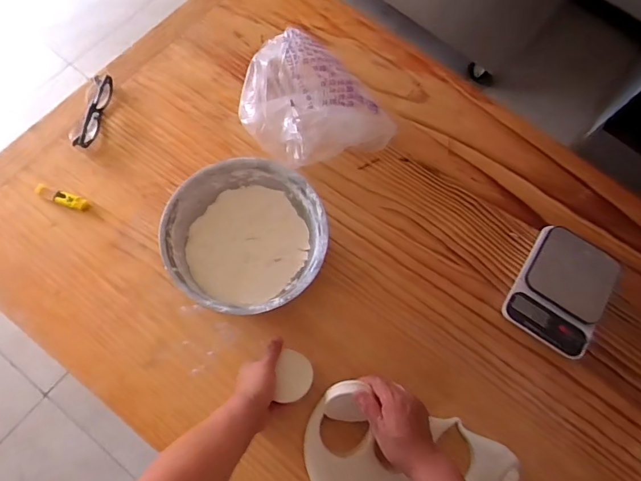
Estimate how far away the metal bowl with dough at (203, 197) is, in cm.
70.1
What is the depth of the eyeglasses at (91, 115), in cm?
80.5
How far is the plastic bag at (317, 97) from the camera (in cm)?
78.4
